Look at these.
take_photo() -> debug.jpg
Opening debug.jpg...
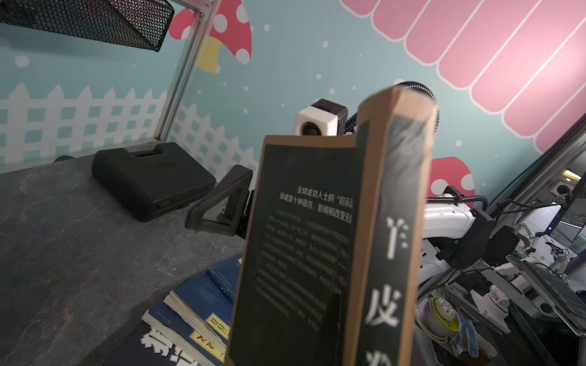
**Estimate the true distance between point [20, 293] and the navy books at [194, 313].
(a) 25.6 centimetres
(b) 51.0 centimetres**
a

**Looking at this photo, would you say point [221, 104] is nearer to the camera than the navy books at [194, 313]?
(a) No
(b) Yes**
a

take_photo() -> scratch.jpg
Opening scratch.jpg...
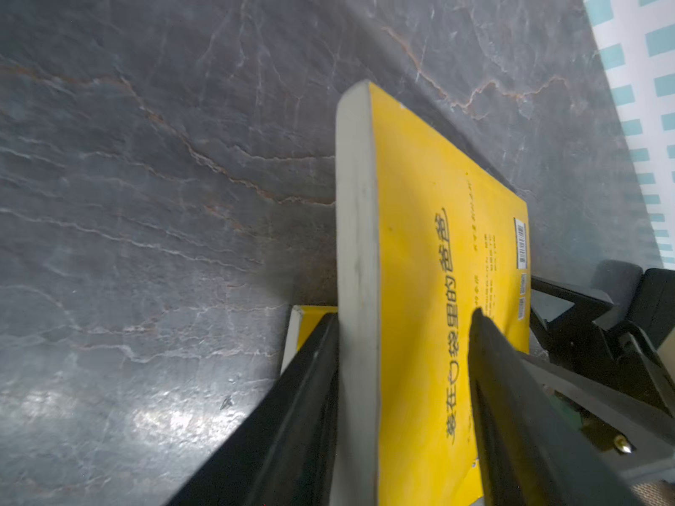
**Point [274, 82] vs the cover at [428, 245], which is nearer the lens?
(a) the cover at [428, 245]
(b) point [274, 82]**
a

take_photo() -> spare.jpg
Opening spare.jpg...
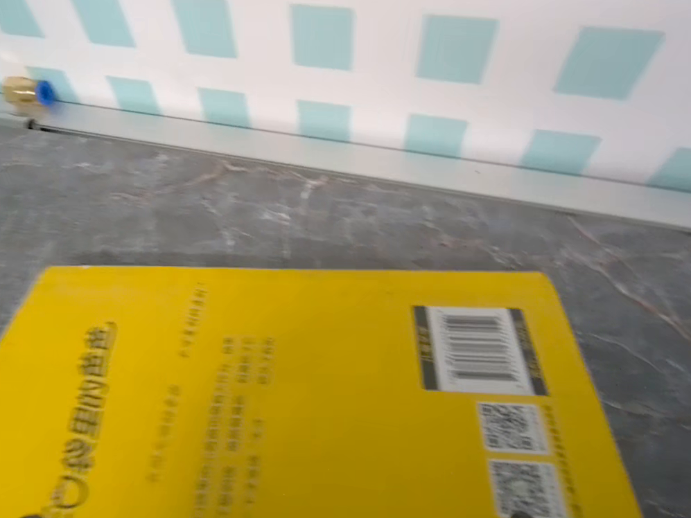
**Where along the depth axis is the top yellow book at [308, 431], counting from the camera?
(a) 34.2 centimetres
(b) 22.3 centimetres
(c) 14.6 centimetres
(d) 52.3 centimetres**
c

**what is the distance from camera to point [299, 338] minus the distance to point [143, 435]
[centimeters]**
3.0 centimetres

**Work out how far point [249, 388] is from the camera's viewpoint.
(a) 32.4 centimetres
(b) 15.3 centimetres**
b

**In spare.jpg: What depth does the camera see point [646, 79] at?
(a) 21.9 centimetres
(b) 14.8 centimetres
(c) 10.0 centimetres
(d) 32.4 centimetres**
a

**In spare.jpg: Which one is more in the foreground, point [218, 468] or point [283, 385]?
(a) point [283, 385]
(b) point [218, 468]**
b

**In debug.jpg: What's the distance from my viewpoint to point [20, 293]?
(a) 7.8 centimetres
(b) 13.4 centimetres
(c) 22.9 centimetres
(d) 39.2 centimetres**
d

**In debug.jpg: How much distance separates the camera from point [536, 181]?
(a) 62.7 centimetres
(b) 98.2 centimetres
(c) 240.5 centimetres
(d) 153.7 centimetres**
a

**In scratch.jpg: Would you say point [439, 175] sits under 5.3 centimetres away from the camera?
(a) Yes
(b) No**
b

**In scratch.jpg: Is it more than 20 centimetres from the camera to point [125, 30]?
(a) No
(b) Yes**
a

